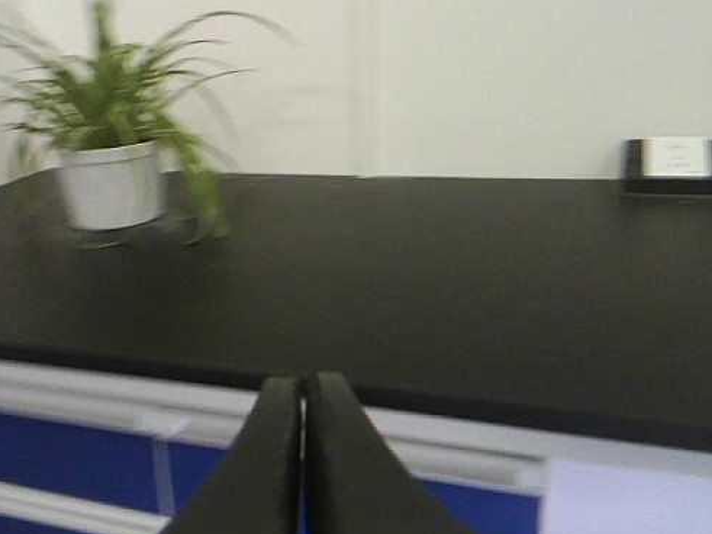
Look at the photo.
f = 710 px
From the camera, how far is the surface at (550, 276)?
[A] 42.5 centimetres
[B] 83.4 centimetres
[B]
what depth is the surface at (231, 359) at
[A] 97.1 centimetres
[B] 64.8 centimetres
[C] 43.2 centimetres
[B]
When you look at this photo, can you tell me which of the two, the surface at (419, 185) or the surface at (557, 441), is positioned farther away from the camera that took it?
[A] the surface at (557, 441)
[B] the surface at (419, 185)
[B]
